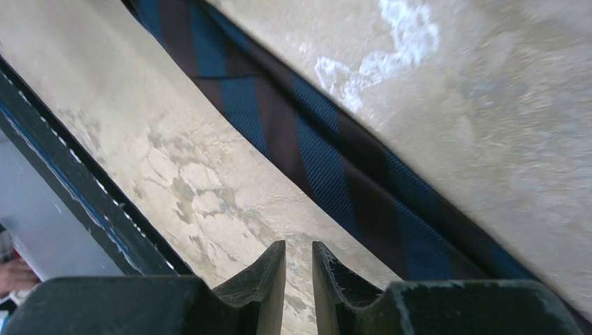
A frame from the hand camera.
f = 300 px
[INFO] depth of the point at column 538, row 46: 10 cm
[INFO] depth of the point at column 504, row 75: 11 cm
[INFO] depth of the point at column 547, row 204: 12 cm
